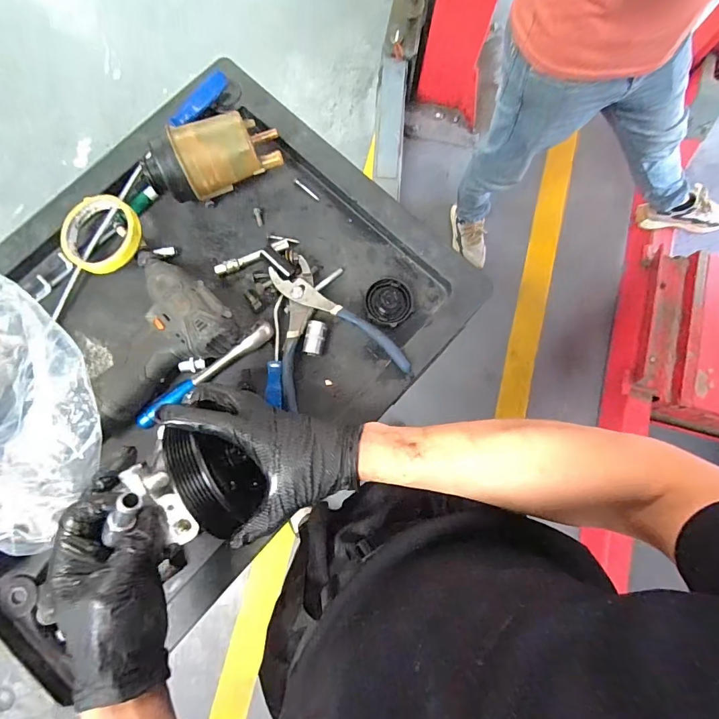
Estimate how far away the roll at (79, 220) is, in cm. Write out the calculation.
Edges: (60, 234), (142, 234)
True size across the line of sight ≈ 9.6 cm
Size in the image = 142 - 60 = 82 px
Focal length ≈ 420 px
Depth = focal length * true size / size in the image = 420 * 9.6 / 82 = 49.2 cm
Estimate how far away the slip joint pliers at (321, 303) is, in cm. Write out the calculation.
Edges: (294, 277), (294, 411)
True size across the line of sight ≈ 15.4 cm
Size in the image = 411 - 277 = 134 px
Depth = focal length * true size / size in the image = 420 * 15.4 / 134 = 48.3 cm
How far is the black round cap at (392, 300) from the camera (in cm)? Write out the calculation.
Edges: (389, 278), (389, 328)
True size across the line of sight ≈ 6.0 cm
Size in the image = 328 - 278 = 50 px
Depth = focal length * true size / size in the image = 420 * 6.0 / 50 = 50.4 cm
